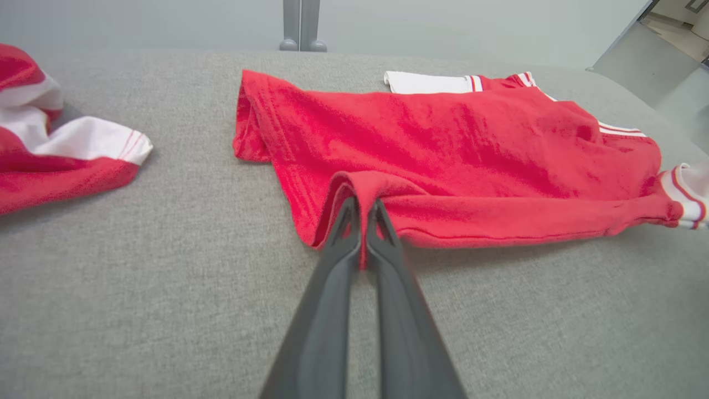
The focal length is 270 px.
### Which of these two is further from the camera: the point at x=458, y=19, the point at x=236, y=296?
point at x=458, y=19

### Let me know the depth of the point at x=578, y=333. Answer in cm. Roughly is fine. Leave out the unit.
18

### Relative to the point at x=179, y=258, how far back does the point at x=616, y=272 sit? Answer in cm. Roughly is fine. Leave out the unit.
6

